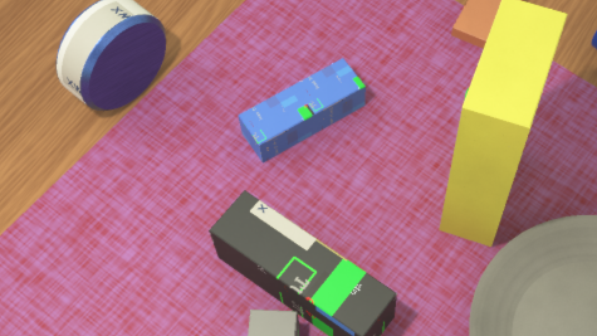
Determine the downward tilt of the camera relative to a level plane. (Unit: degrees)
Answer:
61
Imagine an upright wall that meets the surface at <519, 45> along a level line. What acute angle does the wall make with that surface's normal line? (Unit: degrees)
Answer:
0
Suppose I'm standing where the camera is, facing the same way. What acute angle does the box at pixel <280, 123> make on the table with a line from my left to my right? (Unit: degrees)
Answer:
32
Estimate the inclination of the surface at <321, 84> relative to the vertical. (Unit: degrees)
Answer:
90
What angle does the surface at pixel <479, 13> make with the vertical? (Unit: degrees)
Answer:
90
